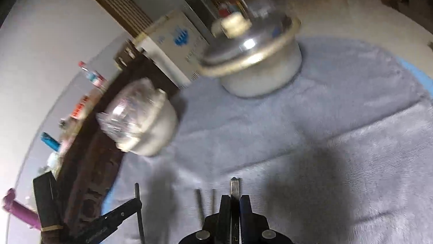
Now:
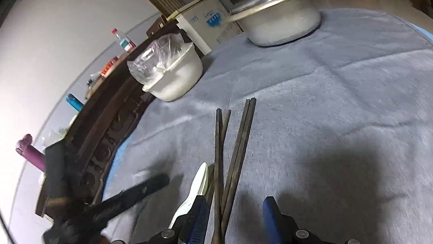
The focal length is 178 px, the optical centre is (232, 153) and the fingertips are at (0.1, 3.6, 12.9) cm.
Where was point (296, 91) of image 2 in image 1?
[282, 176]
